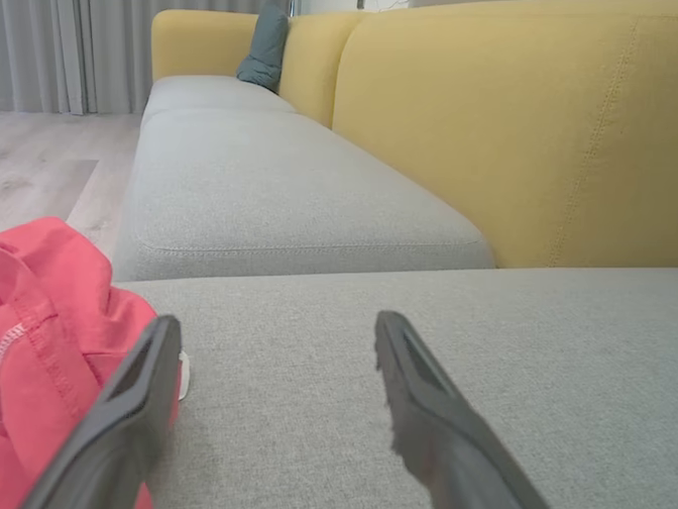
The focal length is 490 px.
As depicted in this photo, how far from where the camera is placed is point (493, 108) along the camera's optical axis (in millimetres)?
861

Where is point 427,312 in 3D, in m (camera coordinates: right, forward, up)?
(0.074, 0.432, -0.050)

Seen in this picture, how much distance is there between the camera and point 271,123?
1.34 metres

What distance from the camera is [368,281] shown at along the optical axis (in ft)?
1.63

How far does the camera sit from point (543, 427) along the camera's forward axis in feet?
1.02

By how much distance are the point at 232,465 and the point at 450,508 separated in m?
0.21

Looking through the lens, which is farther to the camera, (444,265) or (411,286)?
(444,265)

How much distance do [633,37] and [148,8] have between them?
11.146ft

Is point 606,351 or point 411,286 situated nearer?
point 606,351

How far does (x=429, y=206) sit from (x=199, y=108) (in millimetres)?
988

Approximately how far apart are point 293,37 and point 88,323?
2.22m

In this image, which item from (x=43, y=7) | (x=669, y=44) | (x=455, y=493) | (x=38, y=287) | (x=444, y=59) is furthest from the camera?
(x=43, y=7)

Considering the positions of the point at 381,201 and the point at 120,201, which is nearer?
the point at 381,201

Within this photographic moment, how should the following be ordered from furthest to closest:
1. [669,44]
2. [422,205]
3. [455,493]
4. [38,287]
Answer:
[422,205] > [669,44] > [38,287] > [455,493]

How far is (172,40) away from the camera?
2607 millimetres

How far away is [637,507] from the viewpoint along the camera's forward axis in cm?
26.6

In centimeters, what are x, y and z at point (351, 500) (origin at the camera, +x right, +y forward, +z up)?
(0.7, 24.4, -12.4)

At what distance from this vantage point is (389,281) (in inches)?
19.75

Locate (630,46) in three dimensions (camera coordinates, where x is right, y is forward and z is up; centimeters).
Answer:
(36.0, 66.8, 25.8)

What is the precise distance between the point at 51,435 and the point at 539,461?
0.26 metres

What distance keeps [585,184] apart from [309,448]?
599mm

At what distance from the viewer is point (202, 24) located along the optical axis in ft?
8.51

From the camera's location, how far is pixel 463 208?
36.44 inches
